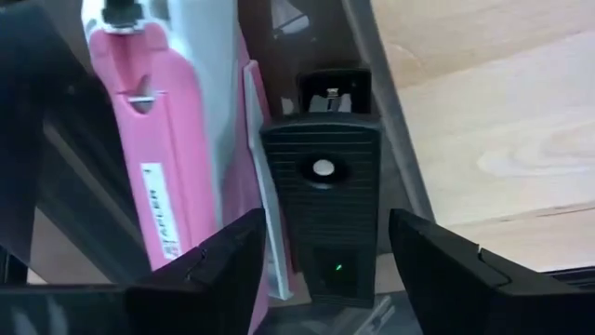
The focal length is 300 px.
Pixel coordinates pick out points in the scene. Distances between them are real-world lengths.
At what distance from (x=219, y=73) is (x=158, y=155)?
3.6 cm

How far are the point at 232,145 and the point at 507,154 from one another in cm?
15.0

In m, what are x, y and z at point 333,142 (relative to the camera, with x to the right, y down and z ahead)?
(0.012, -0.010, 0.104)

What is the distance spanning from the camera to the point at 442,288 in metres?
0.071

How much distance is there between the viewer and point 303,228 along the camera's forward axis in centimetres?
12.9

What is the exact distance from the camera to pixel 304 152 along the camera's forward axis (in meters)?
0.108

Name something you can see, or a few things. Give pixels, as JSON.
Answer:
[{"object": "green light", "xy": [338, 267]}]

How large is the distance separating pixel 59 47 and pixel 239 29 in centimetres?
9.9

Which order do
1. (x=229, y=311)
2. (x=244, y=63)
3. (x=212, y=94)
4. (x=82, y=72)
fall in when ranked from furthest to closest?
1. (x=82, y=72)
2. (x=244, y=63)
3. (x=212, y=94)
4. (x=229, y=311)

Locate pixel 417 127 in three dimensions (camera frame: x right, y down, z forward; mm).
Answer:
(64, -23, 163)

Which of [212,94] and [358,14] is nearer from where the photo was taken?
[212,94]

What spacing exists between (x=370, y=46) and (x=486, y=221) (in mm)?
140

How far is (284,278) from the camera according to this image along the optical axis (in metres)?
0.149

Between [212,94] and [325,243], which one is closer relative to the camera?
[212,94]

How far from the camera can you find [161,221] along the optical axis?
0.117m

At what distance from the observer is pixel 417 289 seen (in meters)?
0.083

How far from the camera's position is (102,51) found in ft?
0.309

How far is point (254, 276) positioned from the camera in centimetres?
8.8
